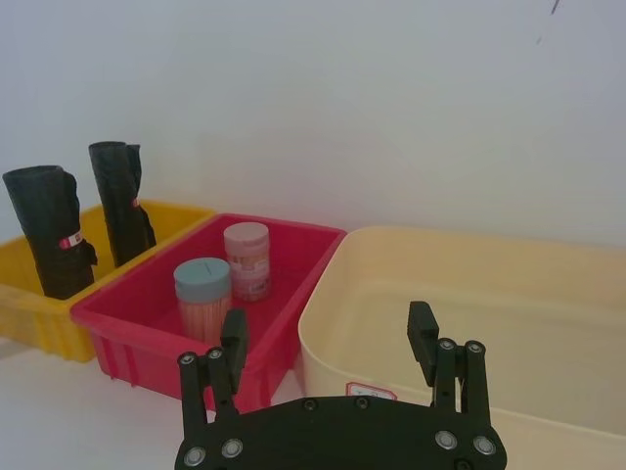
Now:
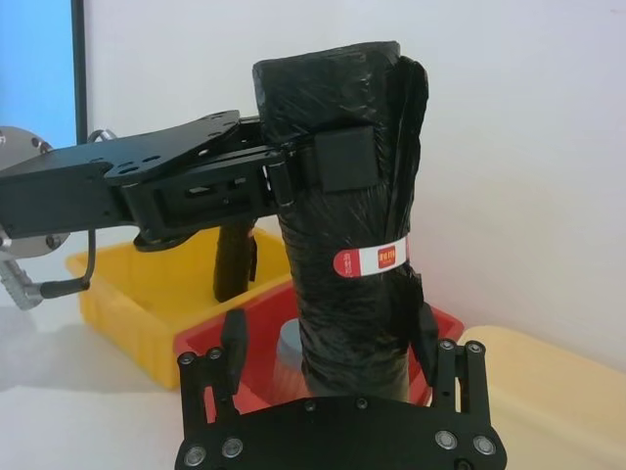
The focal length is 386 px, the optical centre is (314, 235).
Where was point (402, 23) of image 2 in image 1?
out of view
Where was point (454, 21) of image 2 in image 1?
out of view
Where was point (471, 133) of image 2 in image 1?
[314, 60]
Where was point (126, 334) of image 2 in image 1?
[26, 323]
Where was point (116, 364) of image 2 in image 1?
[26, 355]
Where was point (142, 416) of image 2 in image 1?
[63, 389]
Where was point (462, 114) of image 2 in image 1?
[301, 43]
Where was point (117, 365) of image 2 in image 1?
[27, 356]
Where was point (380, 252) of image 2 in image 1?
moved
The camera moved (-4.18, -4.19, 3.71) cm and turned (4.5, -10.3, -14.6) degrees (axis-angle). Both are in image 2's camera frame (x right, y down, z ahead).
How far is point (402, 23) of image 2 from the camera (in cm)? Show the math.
Same point in image 1: out of view, so can't triangulate
Depth by eye: about 42.1 cm
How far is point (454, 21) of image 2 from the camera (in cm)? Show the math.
Same point in image 1: out of view, so can't triangulate
Depth by eye: about 38.9 cm
